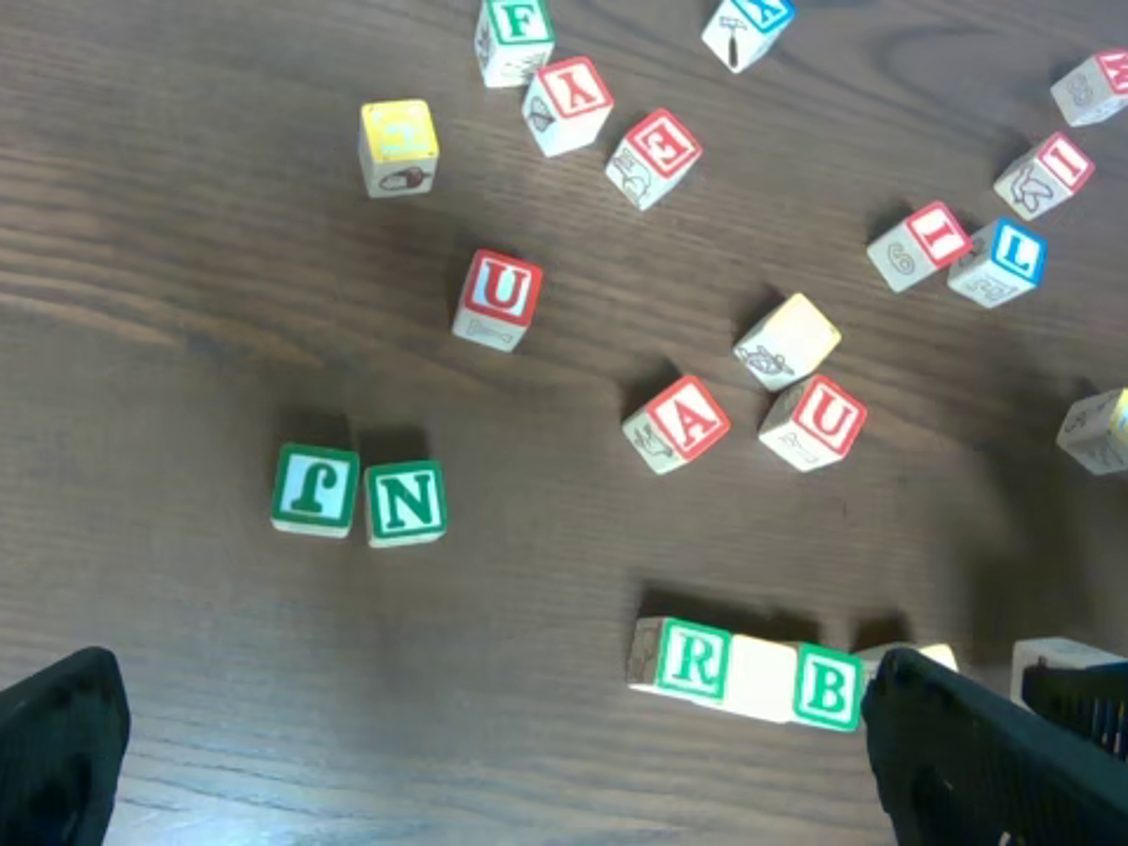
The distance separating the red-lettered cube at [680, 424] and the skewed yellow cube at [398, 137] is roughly 177 millimeters.
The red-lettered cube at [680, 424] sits 330 millimeters from the camera.
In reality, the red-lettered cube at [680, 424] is 41 millimeters wide.
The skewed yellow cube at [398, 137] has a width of 34 millimeters.
